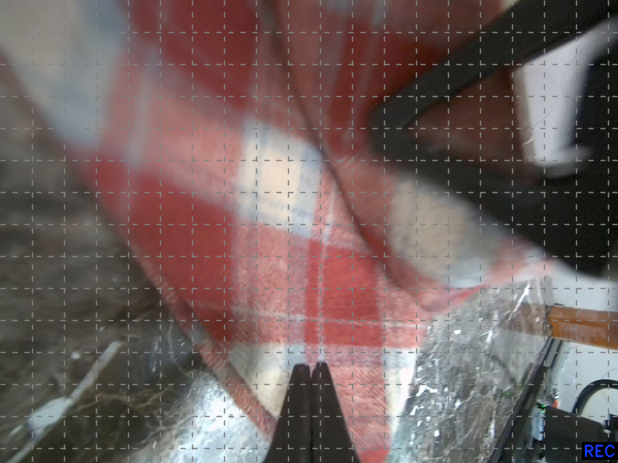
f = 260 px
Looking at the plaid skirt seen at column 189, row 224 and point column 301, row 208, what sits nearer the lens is the plaid skirt seen at column 189, row 224.
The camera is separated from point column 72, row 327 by 8.5 cm.
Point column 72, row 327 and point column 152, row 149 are 6.1 cm apart.
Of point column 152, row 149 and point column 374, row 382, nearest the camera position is point column 152, row 149.
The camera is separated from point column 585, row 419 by 31.6 cm.
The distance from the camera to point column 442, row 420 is 22.4 cm.
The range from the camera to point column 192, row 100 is 9.8 cm.
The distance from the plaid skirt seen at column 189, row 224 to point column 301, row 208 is 5.2 cm.
